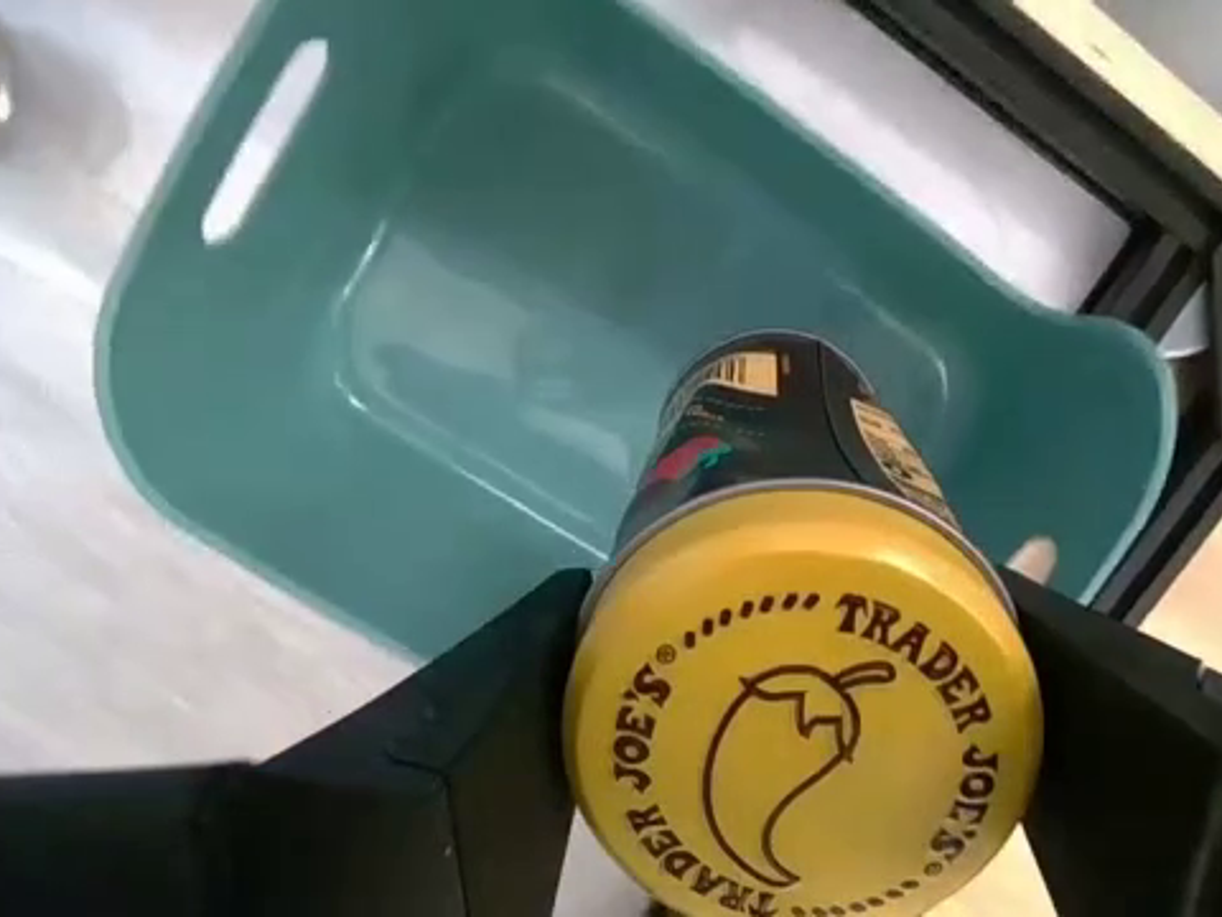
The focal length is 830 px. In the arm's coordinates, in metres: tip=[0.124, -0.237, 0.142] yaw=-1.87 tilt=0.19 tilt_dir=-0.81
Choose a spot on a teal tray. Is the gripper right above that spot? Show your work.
Teal tray: pixel (469, 332)
Where the gripper would land: (787, 600)
Error right in the image ≈ -0.066 m
Error up in the image ≈ 0.030 m
Image right, in the arm's axes = (cos(yaw), sin(yaw)) = (cos(-1.87), sin(-1.87)) = (-0.295, -0.956)
Image up, in the arm's axes = (-sin(yaw), cos(yaw)) = (0.956, -0.295)
Move = error right × image right + error up × image up = -0.066 × (-0.295, -0.956) + 0.030 × (0.956, -0.295) = (0.048, 0.054) m
Goal = tip + move = (0.124, -0.237) + (0.048, 0.054) = (0.172, -0.183) m
Length of the move = √(0.048² + 0.054²) = 0.072 m
Lined up (within 0.02 m)? 0.072 ≥ 0.02, so no
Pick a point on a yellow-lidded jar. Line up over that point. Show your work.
Yellow-lidded jar: pixel (800, 727)
Where the gripper would land: (787, 600)
Error right in the image ≈ -0.004 m
Error up in the image ≈ -0.001 m
Image right, in the arm's axes = (cos(yaw), sin(yaw)) = (cos(-1.87), sin(-1.87)) = (-0.295, -0.956)
Image up, in the arm's axes = (-sin(yaw), cos(yaw)) = (0.956, -0.295)
Move = error right × image right + error up × image up = -0.004 × (-0.295, -0.956) + (-0.001) × (0.956, -0.295) = (0.000, 0.004) m
Goal = tip + move = (0.124, -0.237) + (0.000, 0.004) = (0.124, -0.233) m
Length of the move = √(0.000² + 0.004²) = 0.004 m
Lined up to begin with (within 0.02 m)? 0.004 < 0.02, so yes
